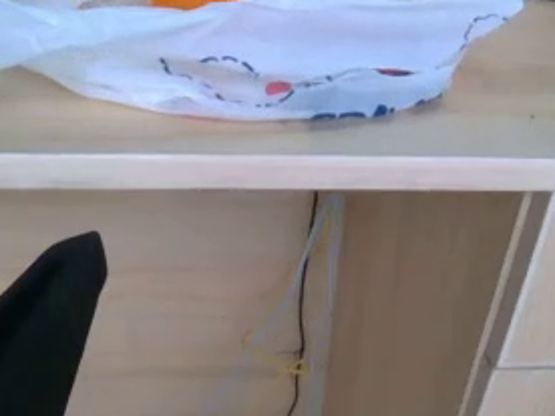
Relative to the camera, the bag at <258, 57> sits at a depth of 34 centimetres.
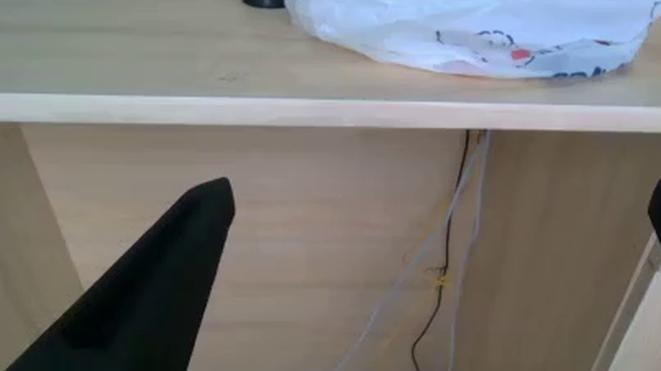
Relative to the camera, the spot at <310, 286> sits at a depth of 108 centimetres.
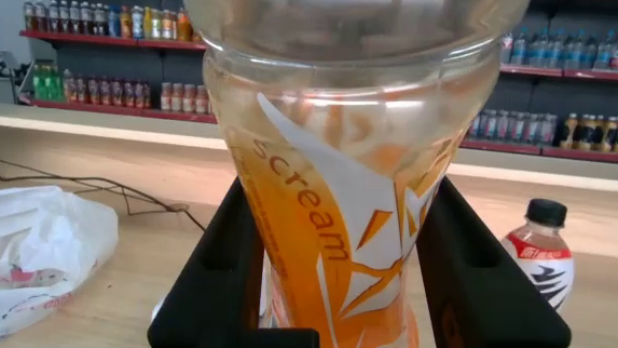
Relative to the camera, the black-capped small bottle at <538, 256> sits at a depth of 30 centimetres.
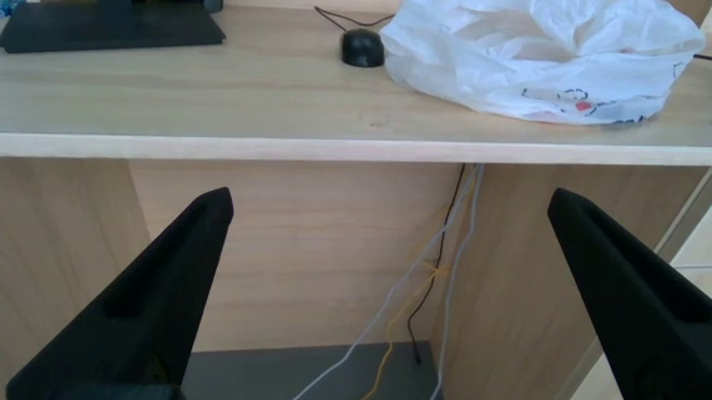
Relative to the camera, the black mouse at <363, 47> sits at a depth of 49 centimetres.
